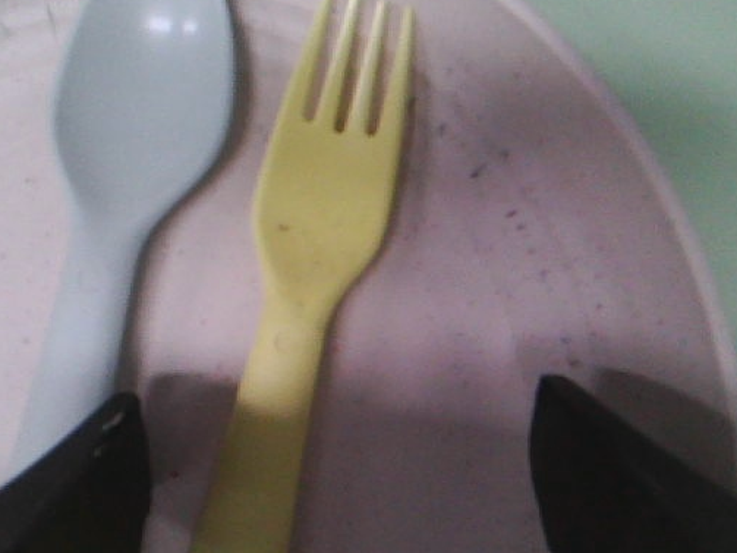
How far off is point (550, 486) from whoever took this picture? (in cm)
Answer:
11.2
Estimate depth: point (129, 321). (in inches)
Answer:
5.1
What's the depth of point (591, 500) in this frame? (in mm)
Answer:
97
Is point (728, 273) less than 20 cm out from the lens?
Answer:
yes
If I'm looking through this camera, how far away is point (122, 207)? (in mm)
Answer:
130
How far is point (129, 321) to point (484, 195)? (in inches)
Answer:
2.8
